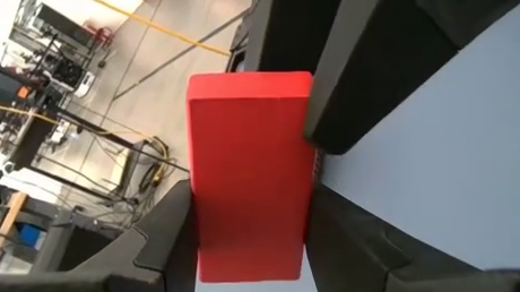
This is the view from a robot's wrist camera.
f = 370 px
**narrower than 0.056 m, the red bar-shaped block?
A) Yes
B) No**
A

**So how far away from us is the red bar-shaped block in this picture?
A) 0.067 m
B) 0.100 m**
B

